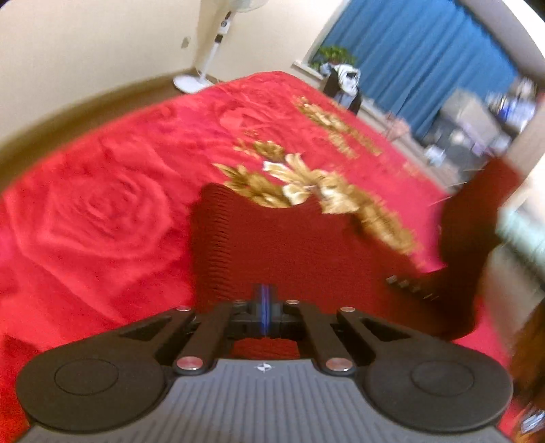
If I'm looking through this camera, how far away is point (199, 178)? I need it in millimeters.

~325 mm

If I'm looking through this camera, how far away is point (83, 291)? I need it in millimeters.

~166 mm

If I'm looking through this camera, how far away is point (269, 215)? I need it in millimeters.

~297 mm

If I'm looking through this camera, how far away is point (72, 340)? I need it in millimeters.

~137 mm

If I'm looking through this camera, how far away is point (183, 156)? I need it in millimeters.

~337 mm

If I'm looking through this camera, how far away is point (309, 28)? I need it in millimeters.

~1356 mm

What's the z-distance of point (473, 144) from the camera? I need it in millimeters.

~1503 mm

